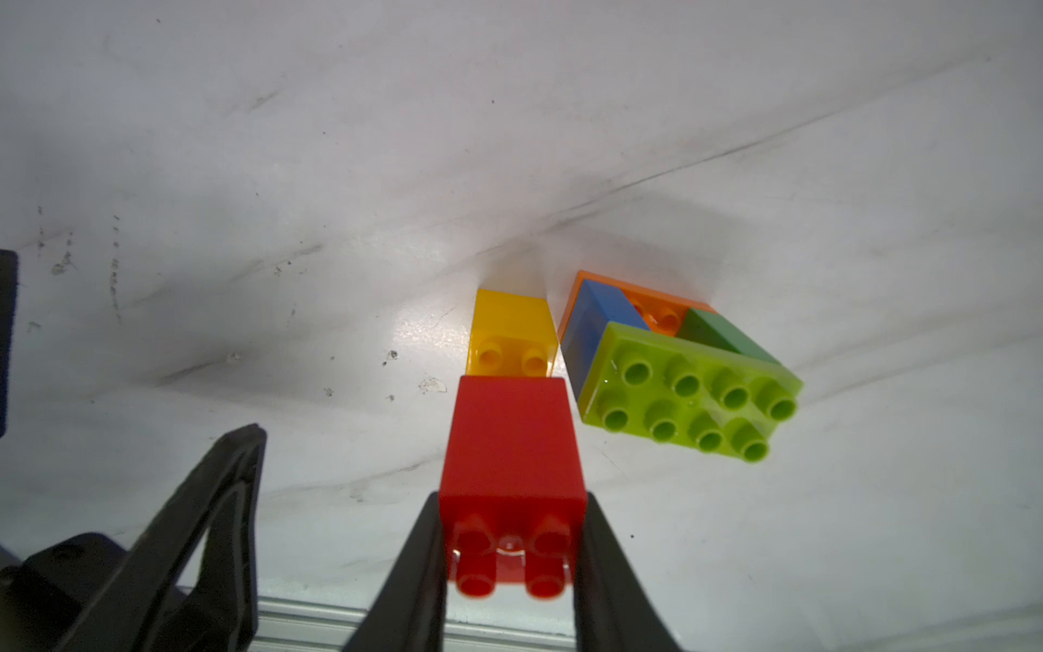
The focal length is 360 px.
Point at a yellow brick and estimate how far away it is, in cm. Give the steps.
Location: (511, 332)
Opposite edges: (471, 331), (557, 344)
Apparent size = √((557 - 471)² + (344 - 331)²) = 87 px
Physical size ≈ 3.0 cm
Depth = focal length · physical size / apparent size = 360 · 3.0 / 87 = 12.4 cm
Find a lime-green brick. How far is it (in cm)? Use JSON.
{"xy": [693, 389], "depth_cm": 11.0}
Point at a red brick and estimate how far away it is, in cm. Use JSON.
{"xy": [511, 441], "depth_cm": 8.4}
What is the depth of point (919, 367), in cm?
18.1
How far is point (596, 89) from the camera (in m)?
0.133
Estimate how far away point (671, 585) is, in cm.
24.4
